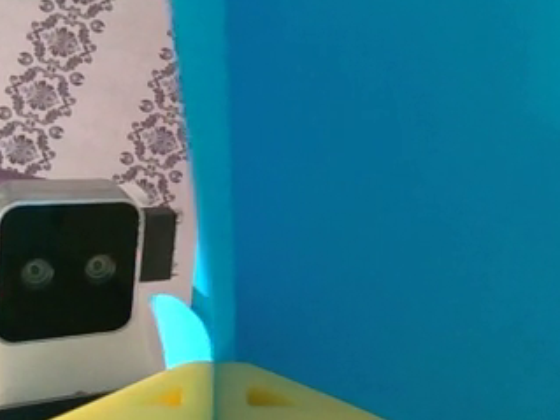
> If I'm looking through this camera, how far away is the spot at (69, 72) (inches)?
I'd estimate 25.0 inches.
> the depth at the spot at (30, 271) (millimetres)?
That's 179 millimetres.
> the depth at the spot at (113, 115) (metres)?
0.648 metres from the camera.
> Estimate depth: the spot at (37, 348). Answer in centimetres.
The camera is 18.6 centimetres from the spot at (37, 348).
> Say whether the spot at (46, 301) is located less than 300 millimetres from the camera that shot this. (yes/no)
yes
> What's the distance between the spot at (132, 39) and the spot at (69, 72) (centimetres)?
Estimated: 6.9 centimetres.
